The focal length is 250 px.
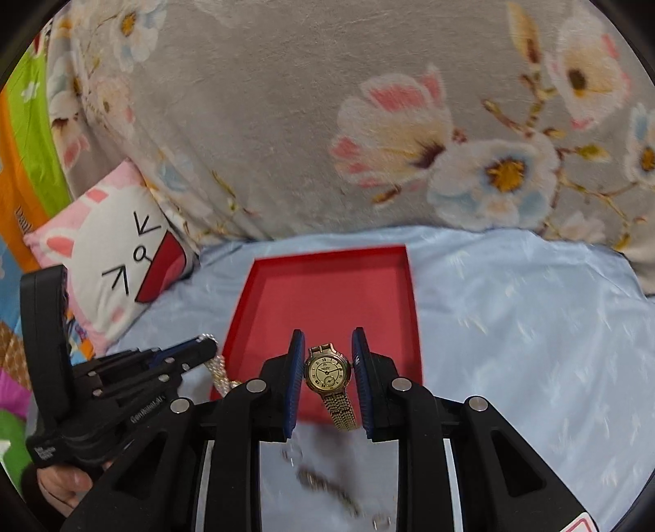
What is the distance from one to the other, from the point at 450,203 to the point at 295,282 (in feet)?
0.94

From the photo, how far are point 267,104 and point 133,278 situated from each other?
0.45 metres

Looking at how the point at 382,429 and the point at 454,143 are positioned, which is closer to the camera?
the point at 382,429

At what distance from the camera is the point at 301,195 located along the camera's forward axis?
0.43m

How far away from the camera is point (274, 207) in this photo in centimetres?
45.8

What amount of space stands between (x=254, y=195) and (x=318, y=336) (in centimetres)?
28.0

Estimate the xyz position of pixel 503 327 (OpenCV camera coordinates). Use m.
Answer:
(0.233, 0.071, 0.276)

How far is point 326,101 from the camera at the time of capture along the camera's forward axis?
10.83 inches

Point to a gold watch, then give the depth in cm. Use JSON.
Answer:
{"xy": [326, 370], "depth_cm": 10.7}

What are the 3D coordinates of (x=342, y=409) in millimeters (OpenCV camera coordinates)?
(6, 68, 116)

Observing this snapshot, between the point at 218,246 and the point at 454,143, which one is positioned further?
the point at 218,246

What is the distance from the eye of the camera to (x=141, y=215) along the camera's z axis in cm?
45.9

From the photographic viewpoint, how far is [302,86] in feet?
0.85

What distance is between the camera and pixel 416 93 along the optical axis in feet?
0.78

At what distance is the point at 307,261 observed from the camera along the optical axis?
39.8 cm

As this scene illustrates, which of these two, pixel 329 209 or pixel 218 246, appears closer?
pixel 329 209

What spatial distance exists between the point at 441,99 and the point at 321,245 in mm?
320

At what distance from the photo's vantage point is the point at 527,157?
245 millimetres
